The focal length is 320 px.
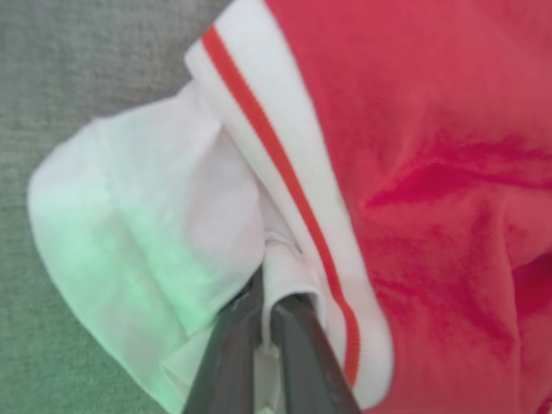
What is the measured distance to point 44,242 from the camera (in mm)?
66

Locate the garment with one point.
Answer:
(468,176)

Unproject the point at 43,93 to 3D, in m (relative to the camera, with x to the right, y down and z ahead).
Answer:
(-0.045, -0.022, 0.059)

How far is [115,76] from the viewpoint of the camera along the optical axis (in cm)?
6.2

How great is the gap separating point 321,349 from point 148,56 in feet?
0.226

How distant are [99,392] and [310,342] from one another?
0.061 metres

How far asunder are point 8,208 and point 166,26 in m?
0.050

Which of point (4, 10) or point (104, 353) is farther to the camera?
point (104, 353)

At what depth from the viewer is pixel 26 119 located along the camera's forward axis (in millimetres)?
59

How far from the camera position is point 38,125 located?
6.0 cm

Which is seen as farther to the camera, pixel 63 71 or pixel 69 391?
pixel 69 391

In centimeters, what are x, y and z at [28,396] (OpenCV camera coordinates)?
(-6.4, 4.9, 7.7)

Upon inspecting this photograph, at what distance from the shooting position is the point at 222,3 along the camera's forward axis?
0.223 ft

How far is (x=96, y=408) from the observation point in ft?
0.272

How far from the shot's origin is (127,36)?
0.061 meters

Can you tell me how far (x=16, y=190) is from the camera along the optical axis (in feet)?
0.205
